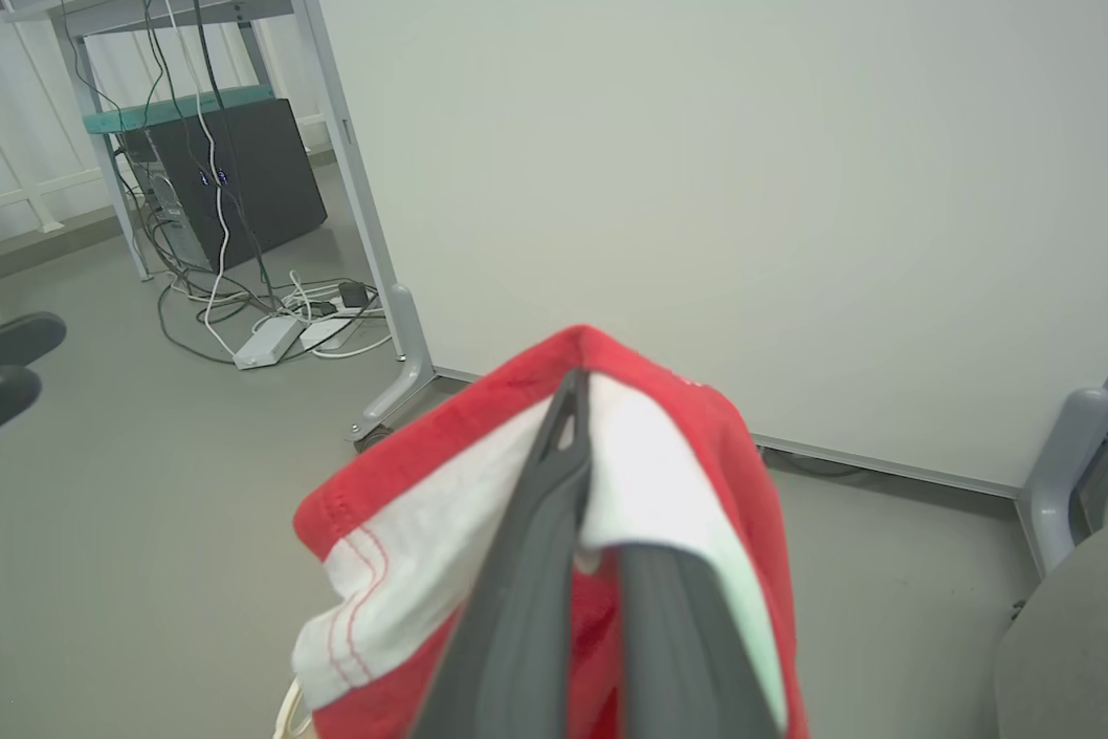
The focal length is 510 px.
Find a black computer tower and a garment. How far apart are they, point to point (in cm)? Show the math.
Black computer tower: at (263, 169), depth ≈ 175.7 cm
Garment: at (398, 520), depth ≈ 10.2 cm
Gap across the image ≈ 132.8 cm
Depth gap = 175.7 - 10.2 = 165.5 cm
Distance = √(gap across the image² + depth gap²) = √(132.8² + 165.5²) = 212.2 cm
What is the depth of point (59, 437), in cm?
97.7
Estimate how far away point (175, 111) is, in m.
1.408
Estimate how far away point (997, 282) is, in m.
0.518
